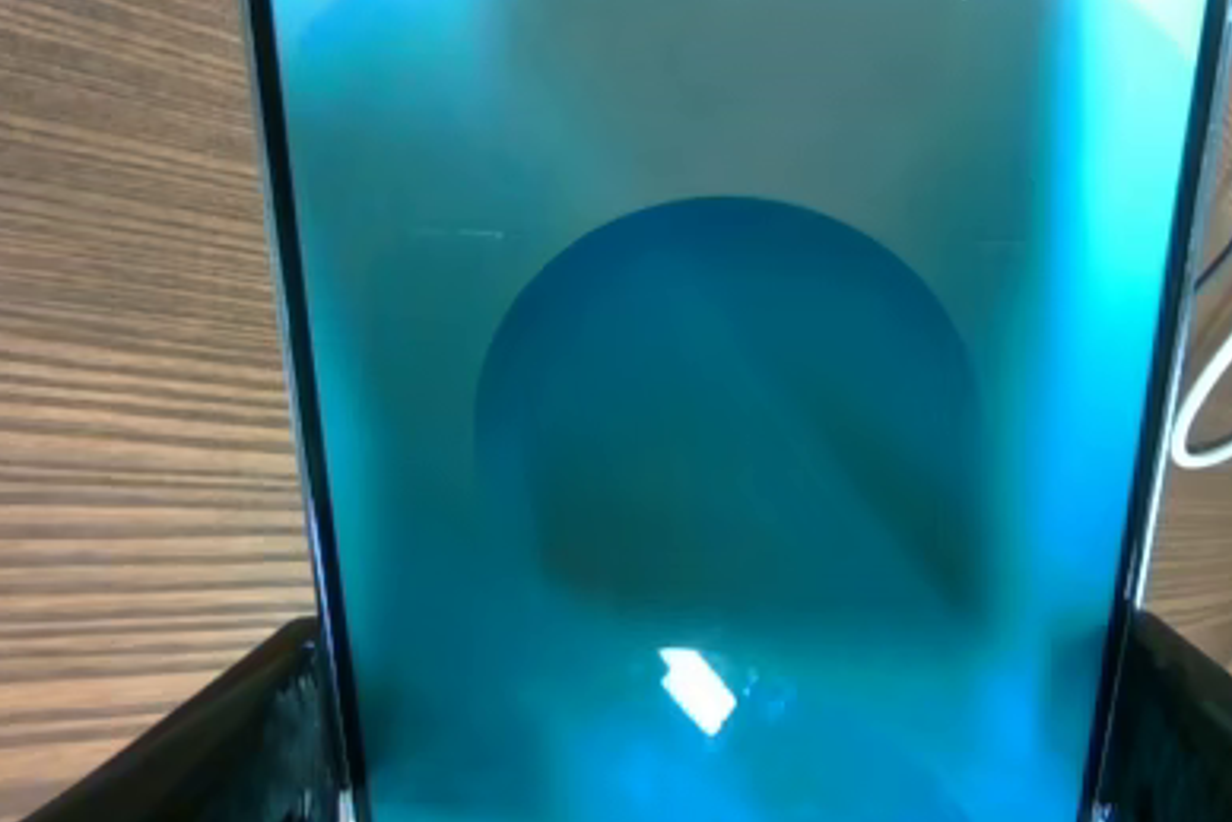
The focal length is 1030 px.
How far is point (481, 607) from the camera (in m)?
0.086
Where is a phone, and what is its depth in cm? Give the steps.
Position in the image: (738, 84)
Edges: (287, 344), (1179, 344)
Apparent span = 1179 - 287 = 892 px
True span ≈ 6.9 cm
Depth = focal length × true span / apparent span = 1030 × 6.9 / 892 = 8.0 cm
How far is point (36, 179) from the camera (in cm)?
18.4
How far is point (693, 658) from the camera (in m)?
0.089
